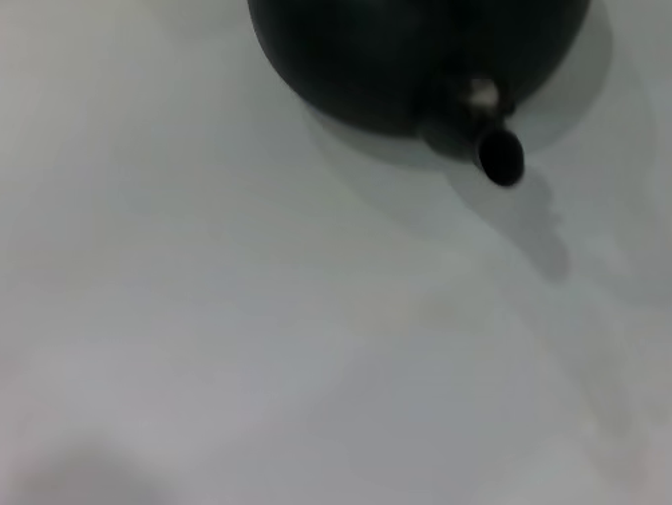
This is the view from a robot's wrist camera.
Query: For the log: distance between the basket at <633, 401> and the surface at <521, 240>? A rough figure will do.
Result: No basket in view, so I can't say.
